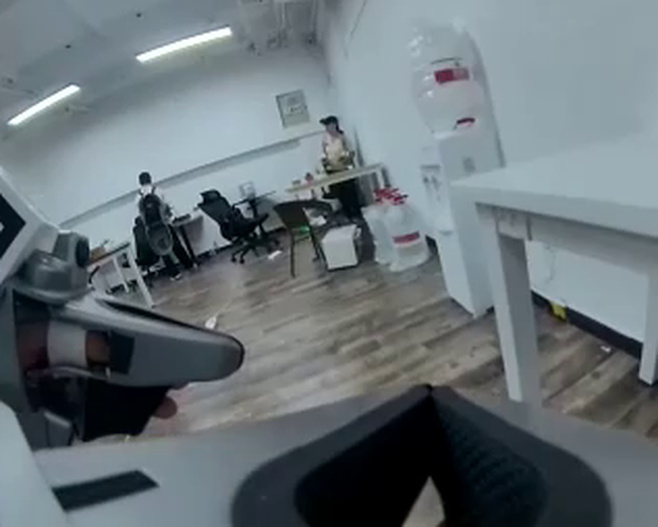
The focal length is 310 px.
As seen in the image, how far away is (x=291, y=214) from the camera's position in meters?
2.768

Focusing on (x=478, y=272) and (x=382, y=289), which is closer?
(x=478, y=272)

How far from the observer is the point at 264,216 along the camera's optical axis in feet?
14.973

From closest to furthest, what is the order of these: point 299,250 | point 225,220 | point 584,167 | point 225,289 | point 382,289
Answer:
1. point 584,167
2. point 382,289
3. point 225,289
4. point 299,250
5. point 225,220

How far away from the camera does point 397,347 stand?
1406 millimetres

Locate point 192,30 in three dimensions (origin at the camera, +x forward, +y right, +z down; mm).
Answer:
(3580, -2009, -2895)

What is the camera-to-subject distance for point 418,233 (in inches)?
85.73

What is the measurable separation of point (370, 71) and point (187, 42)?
244.5cm

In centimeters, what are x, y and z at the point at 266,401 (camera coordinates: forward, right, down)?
(140.6, -29.5, 60.3)

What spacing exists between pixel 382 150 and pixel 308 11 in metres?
2.709

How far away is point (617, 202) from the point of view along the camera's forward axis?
164mm

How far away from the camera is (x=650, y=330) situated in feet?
1.822

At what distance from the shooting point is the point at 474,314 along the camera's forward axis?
4.429 feet

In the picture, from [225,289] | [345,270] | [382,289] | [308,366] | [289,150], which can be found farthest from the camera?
[289,150]

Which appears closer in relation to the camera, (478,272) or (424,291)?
(478,272)

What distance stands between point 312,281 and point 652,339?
235.5cm

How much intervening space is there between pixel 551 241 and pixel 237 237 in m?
4.511

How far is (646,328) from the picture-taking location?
567mm

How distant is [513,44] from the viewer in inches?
31.76

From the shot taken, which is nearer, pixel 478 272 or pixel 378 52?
pixel 478 272

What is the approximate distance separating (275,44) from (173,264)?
3715 mm

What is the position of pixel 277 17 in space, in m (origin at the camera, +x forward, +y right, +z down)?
(3.770, -0.960, -3.322)

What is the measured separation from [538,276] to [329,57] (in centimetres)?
445.3
